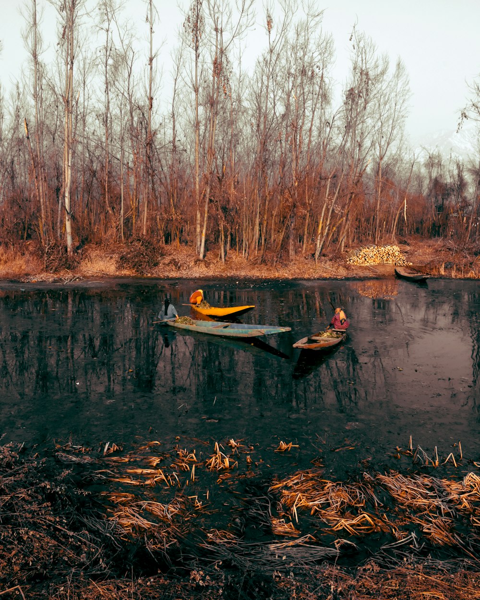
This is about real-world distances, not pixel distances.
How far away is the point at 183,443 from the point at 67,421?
2244mm

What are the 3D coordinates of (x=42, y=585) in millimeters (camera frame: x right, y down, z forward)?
(-1799, 2610, 3959)

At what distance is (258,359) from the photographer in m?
11.1

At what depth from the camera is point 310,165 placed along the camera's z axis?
29.9m

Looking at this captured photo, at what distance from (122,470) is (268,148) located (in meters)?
25.4

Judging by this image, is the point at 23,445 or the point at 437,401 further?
the point at 437,401

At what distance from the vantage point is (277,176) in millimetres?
31938

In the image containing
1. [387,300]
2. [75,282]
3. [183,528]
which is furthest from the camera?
[75,282]

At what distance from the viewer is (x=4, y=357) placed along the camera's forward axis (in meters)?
10.9

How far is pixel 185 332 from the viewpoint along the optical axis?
1357 cm

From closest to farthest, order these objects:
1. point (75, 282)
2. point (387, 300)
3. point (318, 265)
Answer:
point (387, 300) → point (75, 282) → point (318, 265)

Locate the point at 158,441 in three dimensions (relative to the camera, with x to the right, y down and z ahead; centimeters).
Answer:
(-130, 225, 688)

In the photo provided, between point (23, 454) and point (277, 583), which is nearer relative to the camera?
point (277, 583)

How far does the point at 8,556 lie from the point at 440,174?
186 ft

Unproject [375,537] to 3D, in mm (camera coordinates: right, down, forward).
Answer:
(1501, 2633, 4801)

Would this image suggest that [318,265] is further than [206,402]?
Yes

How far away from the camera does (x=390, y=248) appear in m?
32.0

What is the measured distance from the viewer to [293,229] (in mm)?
28312

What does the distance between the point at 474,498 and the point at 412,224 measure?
142 feet

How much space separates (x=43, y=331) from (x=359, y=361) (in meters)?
9.45

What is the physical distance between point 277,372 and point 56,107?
27239mm

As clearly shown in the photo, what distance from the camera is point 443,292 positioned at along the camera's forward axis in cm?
2173

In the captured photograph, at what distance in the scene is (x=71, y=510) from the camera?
4938 millimetres
